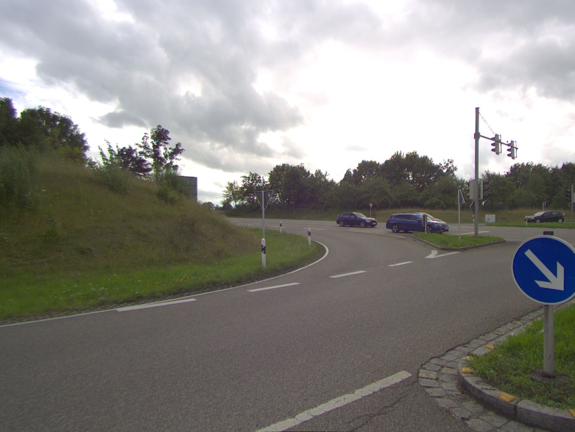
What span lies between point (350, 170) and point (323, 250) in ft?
211

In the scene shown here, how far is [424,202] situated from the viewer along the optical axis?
6295 centimetres

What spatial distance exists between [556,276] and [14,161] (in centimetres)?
1574

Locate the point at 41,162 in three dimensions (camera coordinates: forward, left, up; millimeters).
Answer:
(16435, 10888, 2282)

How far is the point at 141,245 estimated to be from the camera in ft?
42.9

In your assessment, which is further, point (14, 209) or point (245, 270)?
point (14, 209)

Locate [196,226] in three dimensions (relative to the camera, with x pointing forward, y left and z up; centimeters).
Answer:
(1743, 440, -47)

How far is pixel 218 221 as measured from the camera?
2095 centimetres

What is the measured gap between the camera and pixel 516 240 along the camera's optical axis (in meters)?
3.36

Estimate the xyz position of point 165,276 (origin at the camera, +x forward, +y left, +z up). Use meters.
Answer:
(10.13, 3.41, -1.63)

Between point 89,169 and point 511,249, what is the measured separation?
18.8 meters

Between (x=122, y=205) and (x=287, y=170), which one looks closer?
(x=122, y=205)

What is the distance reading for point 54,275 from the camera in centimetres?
980

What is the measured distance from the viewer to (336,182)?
70.8m

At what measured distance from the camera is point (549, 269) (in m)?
3.03

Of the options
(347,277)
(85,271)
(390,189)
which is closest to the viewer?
(347,277)

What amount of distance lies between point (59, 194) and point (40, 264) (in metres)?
4.71

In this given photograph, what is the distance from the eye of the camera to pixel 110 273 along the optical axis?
34.2ft

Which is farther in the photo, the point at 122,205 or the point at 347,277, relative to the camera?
the point at 122,205

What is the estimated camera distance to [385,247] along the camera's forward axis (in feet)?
56.4

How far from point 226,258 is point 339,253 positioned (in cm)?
480

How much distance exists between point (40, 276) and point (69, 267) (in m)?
0.98

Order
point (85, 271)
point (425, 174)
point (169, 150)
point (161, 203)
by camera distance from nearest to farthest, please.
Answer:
point (85, 271) < point (161, 203) < point (169, 150) < point (425, 174)
